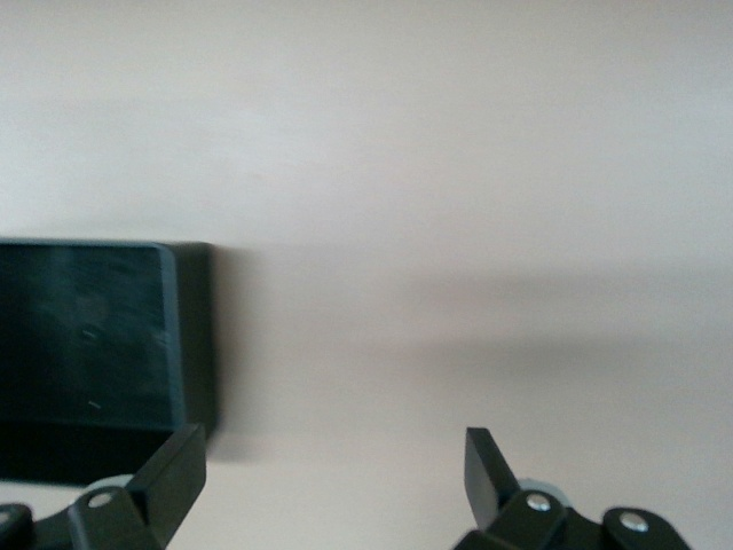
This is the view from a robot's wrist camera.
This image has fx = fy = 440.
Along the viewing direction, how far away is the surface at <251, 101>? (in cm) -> Looks like 44.8 cm.
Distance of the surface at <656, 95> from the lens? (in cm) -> Looks like 40.7 cm.
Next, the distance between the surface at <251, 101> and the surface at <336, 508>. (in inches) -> Looks like 17.9 in.
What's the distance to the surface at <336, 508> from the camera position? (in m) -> Around 0.506 m.
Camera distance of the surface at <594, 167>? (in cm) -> 42.2 cm, roughly.
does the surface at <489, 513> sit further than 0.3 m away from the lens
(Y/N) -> N
